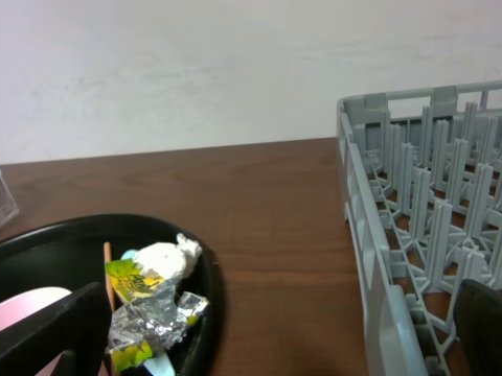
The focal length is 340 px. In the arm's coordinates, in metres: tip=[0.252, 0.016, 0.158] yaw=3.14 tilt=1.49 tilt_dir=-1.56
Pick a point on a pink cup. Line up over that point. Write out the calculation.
Pink cup: pixel (26, 303)
Going straight down, the gripper lands: below the image
Error right in the image ≈ -0.185 m
Error up in the image ≈ 0.091 m
Image right, in the arm's axes = (cos(yaw), sin(yaw)) = (cos(3.14), sin(3.14)) = (-1.000, 0.002)
Image up, in the arm's axes = (-sin(yaw), cos(yaw)) = (-0.002, -1.000)
Move = error right × image right + error up × image up = -0.185 × (-1.000, 0.002) + 0.091 × (-0.002, -1.000) = (0.185, -0.091) m
New position = tip + move = (0.252, 0.016) + (0.185, -0.091) = (0.437, -0.075) m
Distance to move = √(0.185² + (-0.091)²) = 0.206 m
Lined up before moving (within 0.02 m)? 0.206 ≥ 0.02, so no
